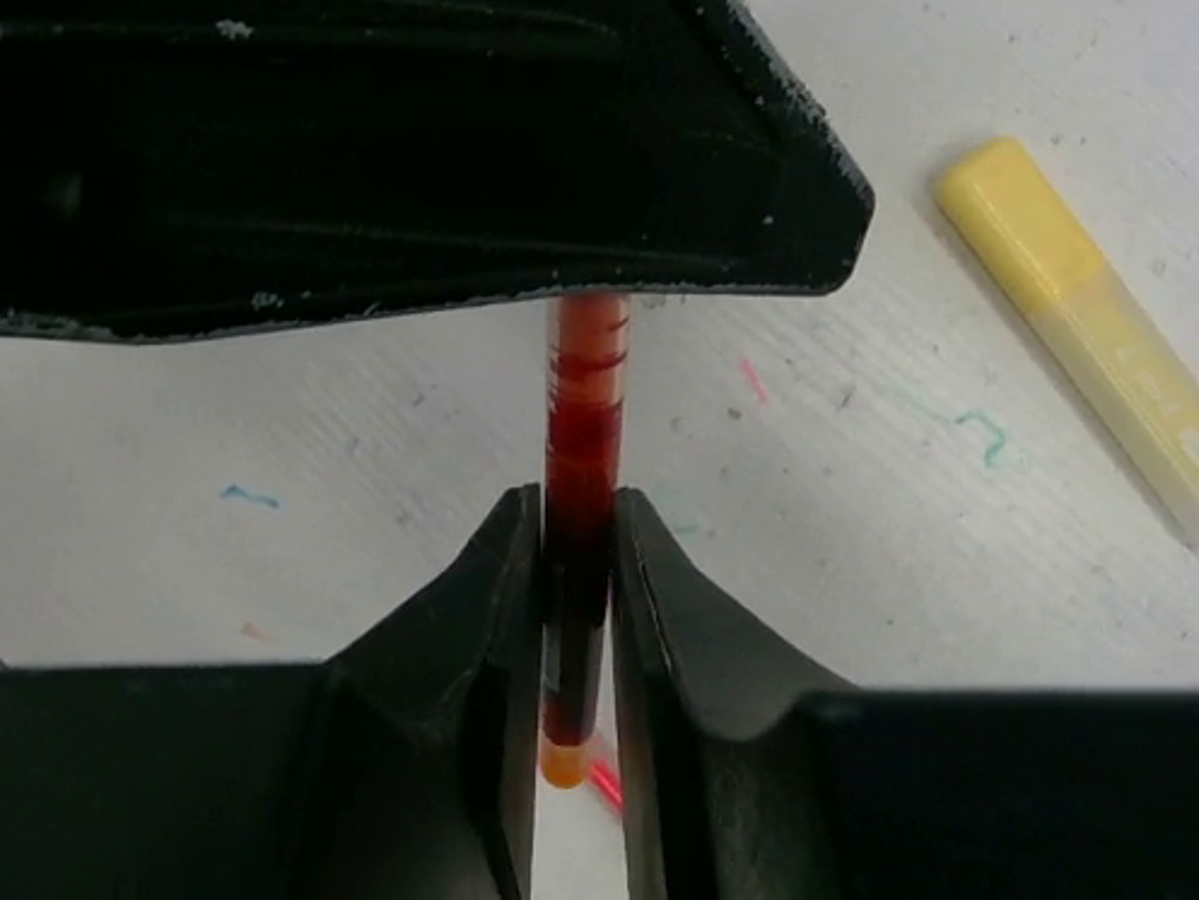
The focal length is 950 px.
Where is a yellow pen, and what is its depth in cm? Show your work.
Pixel: (995, 194)
Opposite edges: (1072, 377), (1149, 320)
Size in the image = √((1149 - 1072)² + (377 - 320)²) = 96 px
Physical size ≈ 2.2 cm
Distance = focal length × physical size / size in the image = 950 × 2.2 / 96 = 21.8 cm
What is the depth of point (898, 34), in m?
0.252
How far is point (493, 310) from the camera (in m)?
0.257
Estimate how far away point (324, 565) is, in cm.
25.7
